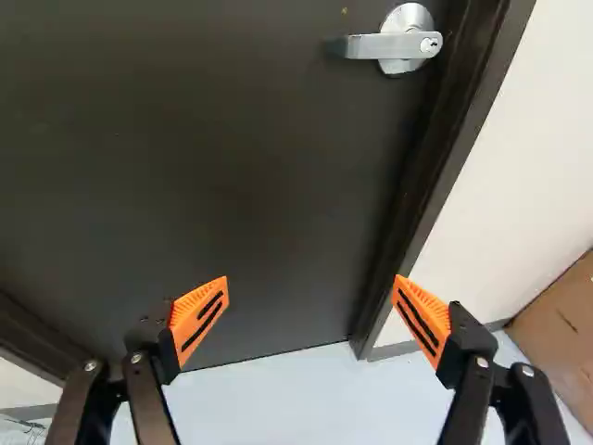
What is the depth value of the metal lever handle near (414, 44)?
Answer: 26.0 centimetres
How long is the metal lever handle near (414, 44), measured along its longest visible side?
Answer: 14.2 centimetres
